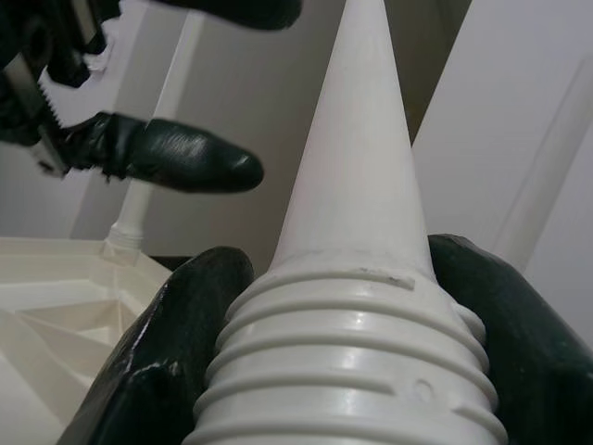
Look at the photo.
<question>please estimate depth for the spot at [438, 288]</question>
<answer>2.5 inches from the camera.</answer>
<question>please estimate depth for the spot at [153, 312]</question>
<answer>2.6 inches from the camera.</answer>
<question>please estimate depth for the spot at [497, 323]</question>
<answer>2.5 inches from the camera.</answer>
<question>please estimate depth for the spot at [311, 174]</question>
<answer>3.2 inches from the camera.</answer>
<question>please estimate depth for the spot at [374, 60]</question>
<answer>4.0 inches from the camera.</answer>
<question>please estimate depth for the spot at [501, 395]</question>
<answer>2.4 inches from the camera.</answer>
